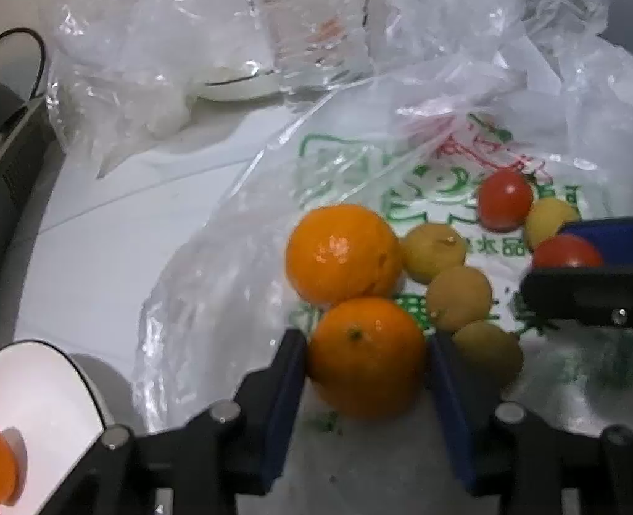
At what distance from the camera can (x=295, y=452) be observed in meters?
0.124

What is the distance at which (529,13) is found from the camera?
15.7 centimetres

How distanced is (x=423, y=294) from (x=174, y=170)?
8.45 inches

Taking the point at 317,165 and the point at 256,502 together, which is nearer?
the point at 256,502

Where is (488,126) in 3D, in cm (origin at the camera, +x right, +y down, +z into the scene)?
(8.4, -6.6, 16.6)

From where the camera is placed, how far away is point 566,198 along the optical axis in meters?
0.160

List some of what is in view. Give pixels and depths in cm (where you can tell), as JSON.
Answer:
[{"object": "white plate", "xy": [34, 392]}, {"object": "flattened printed plastic bag", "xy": [429, 156], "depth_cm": 17.9}]

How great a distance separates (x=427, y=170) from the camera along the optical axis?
0.181 m

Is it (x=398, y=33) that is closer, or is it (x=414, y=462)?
(x=414, y=462)

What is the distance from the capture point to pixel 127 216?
0.828ft

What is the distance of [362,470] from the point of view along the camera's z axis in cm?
11.5

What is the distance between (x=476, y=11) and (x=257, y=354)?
0.196 m

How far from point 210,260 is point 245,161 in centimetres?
13.3

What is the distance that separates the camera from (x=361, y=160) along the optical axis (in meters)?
0.181

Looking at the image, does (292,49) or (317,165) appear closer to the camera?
(317,165)

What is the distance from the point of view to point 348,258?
0.417 feet

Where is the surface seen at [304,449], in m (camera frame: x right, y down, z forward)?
(-0.006, 0.069, 0.125)

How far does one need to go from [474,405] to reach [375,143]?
0.135 meters
